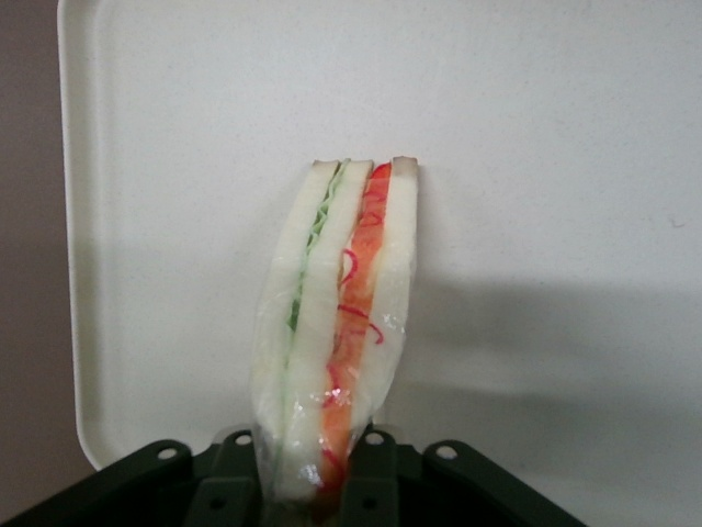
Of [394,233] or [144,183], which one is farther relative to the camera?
[144,183]

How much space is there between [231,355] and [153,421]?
6.1 cm

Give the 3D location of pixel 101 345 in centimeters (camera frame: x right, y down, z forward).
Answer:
(-13.6, 4.1, 22.7)

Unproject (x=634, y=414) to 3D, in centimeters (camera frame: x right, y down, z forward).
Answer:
(12.9, 6.7, 19.5)

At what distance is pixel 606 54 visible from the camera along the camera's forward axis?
0.177 m

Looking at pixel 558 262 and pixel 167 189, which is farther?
pixel 167 189

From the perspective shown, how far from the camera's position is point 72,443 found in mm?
242

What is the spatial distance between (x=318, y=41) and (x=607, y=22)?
122 mm

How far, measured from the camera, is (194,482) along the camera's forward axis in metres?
0.106

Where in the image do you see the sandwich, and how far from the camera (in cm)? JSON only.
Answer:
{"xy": [336, 329], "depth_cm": 12.5}

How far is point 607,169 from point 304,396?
0.160 meters

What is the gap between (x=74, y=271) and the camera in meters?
0.224

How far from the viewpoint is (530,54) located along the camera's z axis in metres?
0.180

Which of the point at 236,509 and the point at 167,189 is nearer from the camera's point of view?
the point at 236,509

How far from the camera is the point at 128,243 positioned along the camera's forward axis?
0.714ft

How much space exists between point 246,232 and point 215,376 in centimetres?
7.7

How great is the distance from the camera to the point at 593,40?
0.176 m

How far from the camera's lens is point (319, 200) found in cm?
16.9

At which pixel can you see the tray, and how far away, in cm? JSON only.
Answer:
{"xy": [548, 133], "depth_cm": 18.4}
